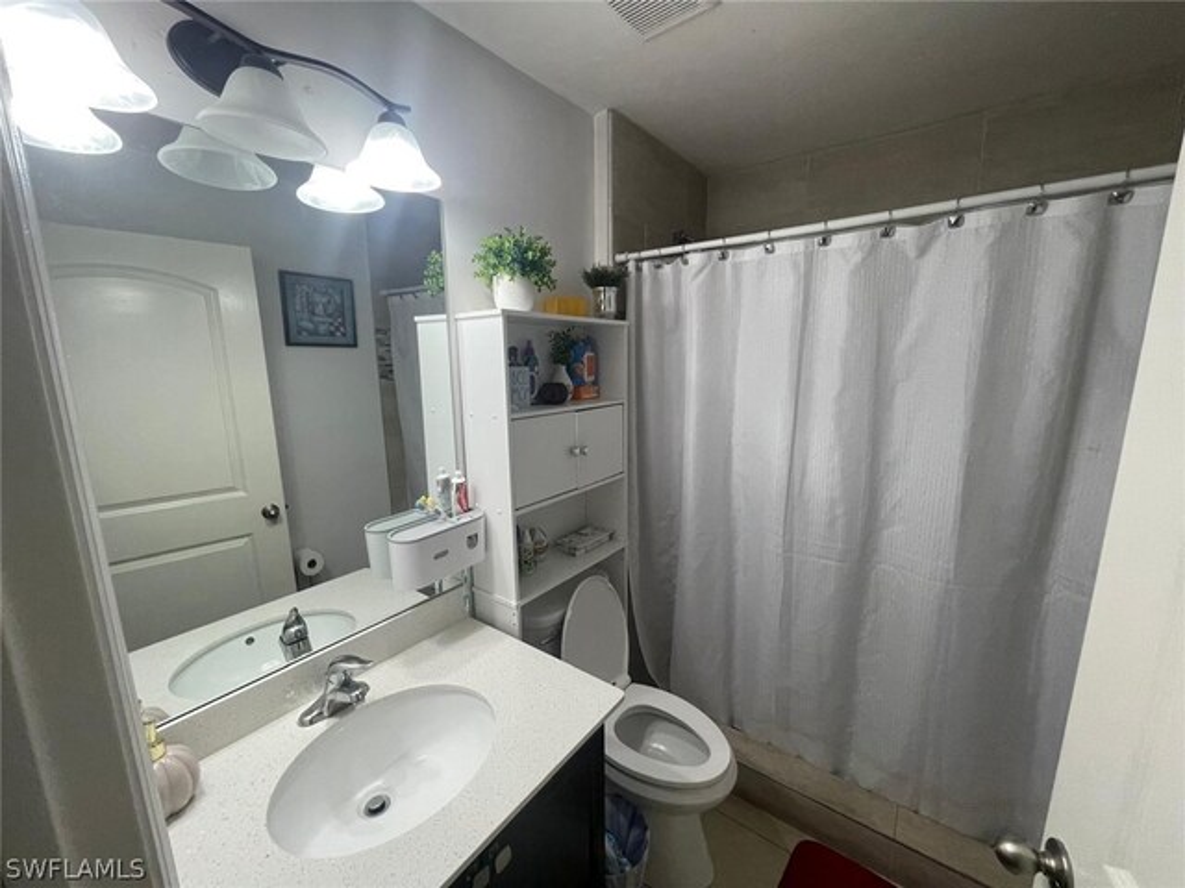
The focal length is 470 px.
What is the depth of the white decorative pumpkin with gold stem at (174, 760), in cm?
76.0
